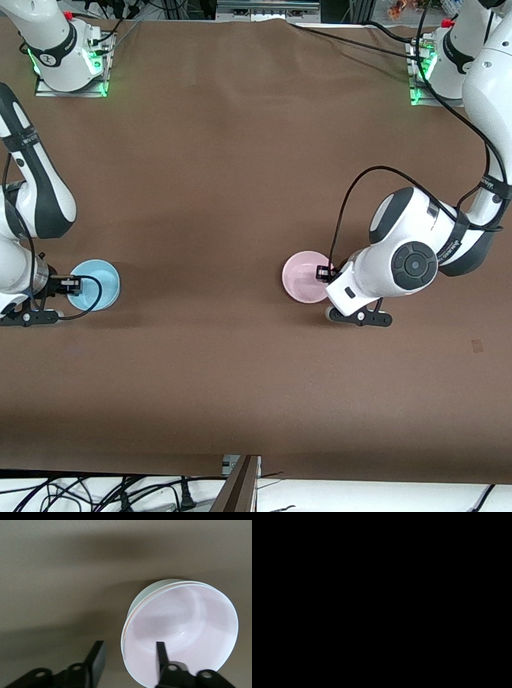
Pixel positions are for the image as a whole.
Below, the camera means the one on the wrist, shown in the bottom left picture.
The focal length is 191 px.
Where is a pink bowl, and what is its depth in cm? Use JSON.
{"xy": [180, 632], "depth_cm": 24.0}
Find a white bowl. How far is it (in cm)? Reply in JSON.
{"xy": [152, 591], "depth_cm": 18.4}
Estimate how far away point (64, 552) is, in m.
0.19
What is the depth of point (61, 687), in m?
0.10
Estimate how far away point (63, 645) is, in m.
0.22
